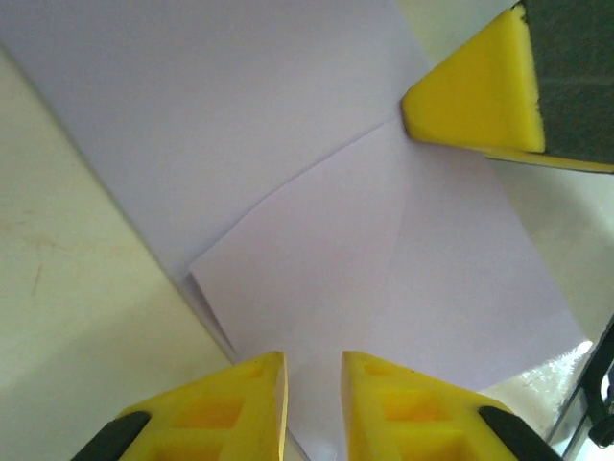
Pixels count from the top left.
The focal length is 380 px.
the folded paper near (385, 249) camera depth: 0.134m.
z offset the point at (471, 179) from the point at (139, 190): 0.070m.
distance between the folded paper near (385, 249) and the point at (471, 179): 0.055m.
